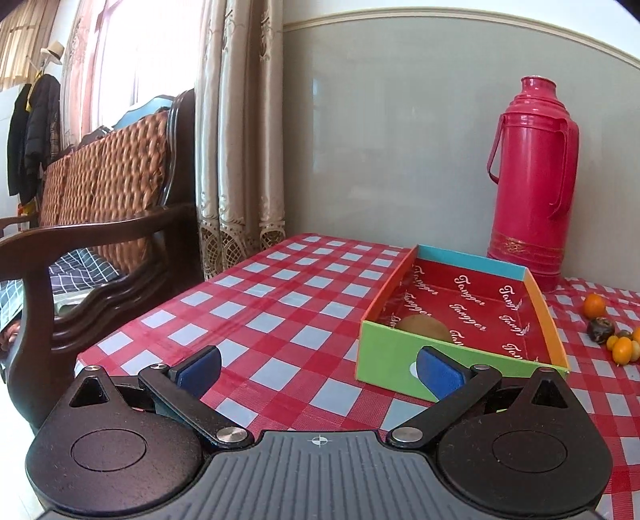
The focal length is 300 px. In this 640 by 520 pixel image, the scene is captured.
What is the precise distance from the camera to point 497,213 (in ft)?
1.430

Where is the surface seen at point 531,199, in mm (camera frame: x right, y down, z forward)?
(323, -118, 359)

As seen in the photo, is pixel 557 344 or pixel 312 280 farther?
pixel 312 280

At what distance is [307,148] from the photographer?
64.9 cm

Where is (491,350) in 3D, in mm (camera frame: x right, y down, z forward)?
(177, 76, 264)

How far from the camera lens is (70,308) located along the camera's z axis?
0.478 meters

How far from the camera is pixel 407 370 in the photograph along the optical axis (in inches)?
8.06

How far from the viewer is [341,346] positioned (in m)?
0.277

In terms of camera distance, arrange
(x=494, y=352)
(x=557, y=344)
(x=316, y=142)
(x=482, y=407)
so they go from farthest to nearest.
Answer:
1. (x=316, y=142)
2. (x=494, y=352)
3. (x=557, y=344)
4. (x=482, y=407)

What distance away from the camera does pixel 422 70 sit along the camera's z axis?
482mm

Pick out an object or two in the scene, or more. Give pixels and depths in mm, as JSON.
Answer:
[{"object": "red-and-white checked cloth", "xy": [280, 304], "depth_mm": 353}, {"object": "wooden sofa", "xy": [100, 224], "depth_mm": 459}, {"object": "tall red thermos", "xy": [532, 180], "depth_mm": 349}, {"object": "colourful box", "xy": [460, 320], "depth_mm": 318}]

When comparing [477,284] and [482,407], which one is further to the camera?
[477,284]

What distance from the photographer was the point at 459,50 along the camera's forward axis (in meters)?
0.430

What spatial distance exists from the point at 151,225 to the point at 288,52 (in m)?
0.532

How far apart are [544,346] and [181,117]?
831 millimetres

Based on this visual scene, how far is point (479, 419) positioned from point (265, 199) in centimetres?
64.3

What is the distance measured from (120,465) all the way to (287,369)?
0.683ft

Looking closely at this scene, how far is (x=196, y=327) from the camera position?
29.8cm
